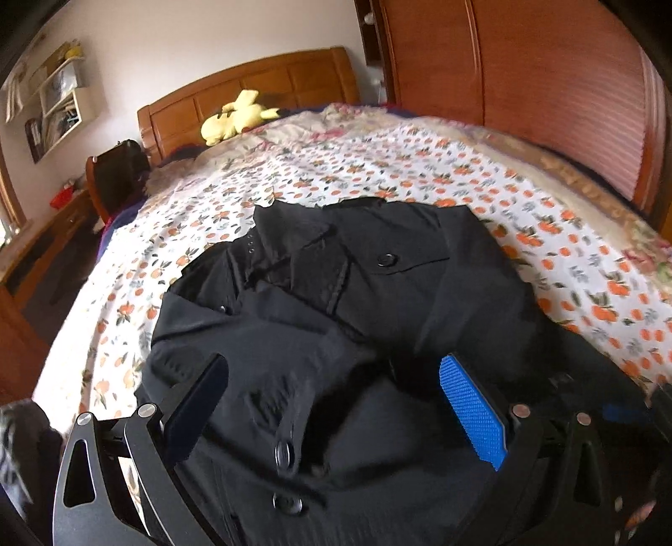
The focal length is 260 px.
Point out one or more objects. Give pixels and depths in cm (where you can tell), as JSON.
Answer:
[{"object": "black buttoned coat", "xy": [349, 303], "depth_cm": 29.6}, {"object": "wooden wardrobe", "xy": [525, 84]}]

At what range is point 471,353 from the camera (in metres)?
0.180

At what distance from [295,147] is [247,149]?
37.8 centimetres

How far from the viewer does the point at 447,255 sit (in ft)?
0.999

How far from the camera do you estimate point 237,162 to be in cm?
98.3

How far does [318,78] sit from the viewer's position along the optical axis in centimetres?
134.1

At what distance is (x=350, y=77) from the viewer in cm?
138.7

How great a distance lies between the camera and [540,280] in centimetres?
26.3

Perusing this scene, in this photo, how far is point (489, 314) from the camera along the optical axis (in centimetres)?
18.9

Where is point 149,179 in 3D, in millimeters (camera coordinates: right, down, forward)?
(-1039, -583, 1091)

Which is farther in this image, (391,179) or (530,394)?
(391,179)

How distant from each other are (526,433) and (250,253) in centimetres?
39.5

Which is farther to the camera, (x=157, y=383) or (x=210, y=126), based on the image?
(x=210, y=126)

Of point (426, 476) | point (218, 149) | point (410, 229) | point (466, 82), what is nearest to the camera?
point (426, 476)

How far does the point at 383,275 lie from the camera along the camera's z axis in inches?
12.41

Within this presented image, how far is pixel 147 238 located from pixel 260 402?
0.598 meters

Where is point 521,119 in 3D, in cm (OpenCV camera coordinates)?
(65.3, -57.0, 58.3)

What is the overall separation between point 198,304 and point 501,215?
19.93 inches
